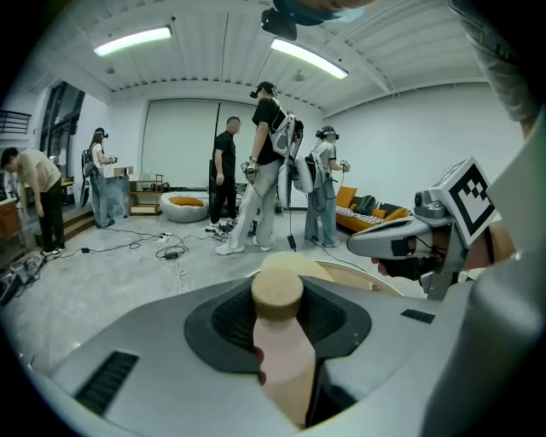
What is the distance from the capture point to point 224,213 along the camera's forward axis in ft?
7.884

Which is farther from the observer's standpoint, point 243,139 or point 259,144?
point 243,139

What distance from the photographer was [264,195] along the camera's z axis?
47.73 inches

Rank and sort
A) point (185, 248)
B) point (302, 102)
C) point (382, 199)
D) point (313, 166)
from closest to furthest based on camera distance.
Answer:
point (185, 248), point (313, 166), point (382, 199), point (302, 102)

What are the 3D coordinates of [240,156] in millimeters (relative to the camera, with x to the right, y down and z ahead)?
(-798, -1465, 2924)

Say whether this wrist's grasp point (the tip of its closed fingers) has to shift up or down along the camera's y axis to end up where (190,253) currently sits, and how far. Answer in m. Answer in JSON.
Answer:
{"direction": "down", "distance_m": 0.338}

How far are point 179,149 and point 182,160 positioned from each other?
0.829 feet

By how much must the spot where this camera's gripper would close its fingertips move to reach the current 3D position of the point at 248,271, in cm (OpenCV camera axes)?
(-22.0, 43.3, 95.5)

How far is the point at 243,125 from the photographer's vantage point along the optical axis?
2729 mm

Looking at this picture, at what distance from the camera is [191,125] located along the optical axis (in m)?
2.317

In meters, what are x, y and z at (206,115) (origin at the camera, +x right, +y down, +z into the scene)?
(-1.549, -2.374, 2.366)

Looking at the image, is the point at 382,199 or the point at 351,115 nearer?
the point at 382,199

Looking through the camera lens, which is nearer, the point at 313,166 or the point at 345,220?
the point at 313,166

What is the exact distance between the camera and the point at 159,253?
105.0 centimetres

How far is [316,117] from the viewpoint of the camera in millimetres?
3039

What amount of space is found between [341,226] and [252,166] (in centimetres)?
219.6

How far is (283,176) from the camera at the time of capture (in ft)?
3.597

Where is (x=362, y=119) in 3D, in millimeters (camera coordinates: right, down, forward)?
(1998, -2185, 2119)

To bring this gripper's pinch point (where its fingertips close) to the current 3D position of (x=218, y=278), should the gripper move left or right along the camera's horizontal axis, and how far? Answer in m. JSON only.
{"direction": "left", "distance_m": 0.442}

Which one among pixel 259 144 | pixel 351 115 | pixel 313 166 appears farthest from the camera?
pixel 351 115

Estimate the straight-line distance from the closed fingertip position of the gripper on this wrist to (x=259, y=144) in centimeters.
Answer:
109.6

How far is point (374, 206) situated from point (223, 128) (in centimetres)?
366.2

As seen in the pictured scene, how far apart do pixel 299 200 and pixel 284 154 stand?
261.6cm

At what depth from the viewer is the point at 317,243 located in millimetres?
1755

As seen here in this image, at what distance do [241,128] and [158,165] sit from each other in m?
2.160

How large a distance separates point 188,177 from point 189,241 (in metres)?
2.013

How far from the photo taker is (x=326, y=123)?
124.02 inches
